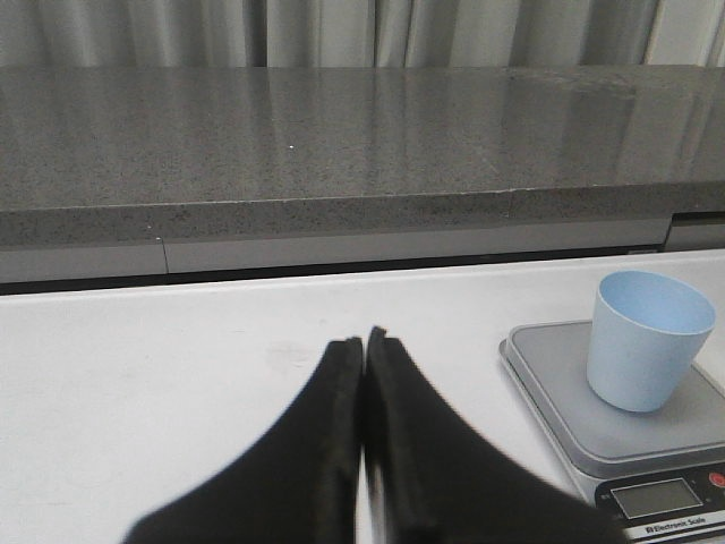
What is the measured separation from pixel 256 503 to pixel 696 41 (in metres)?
1.44

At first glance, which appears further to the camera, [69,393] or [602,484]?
[69,393]

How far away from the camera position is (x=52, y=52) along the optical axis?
3.483 feet

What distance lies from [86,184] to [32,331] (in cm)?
15.7

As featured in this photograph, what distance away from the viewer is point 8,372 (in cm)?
47.5

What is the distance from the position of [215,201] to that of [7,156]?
28.2 cm

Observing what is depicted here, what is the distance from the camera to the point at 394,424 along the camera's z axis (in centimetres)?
8.4

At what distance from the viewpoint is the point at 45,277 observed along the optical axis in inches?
22.51

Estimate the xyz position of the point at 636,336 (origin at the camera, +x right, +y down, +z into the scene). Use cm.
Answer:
(17.9, 5.9, 36.8)

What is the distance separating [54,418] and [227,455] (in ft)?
0.47

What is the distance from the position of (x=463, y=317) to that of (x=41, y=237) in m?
0.42

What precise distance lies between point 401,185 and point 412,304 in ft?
0.42

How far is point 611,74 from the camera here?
112.8cm

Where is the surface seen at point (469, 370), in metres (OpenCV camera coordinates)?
(0.094, 0.109, 0.495)

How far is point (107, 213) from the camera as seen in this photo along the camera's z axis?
54.1 centimetres

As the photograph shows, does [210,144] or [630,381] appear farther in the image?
[210,144]

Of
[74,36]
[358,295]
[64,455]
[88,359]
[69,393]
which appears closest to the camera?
[64,455]

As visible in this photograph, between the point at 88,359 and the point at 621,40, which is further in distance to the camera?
the point at 621,40

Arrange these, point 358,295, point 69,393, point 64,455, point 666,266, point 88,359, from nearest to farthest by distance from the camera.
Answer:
1. point 64,455
2. point 69,393
3. point 88,359
4. point 358,295
5. point 666,266

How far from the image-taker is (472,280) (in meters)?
0.62

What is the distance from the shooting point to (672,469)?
378mm

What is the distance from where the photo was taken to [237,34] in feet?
3.49

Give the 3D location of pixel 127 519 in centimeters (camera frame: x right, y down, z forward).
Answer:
(-15.3, 17.7, 36.3)
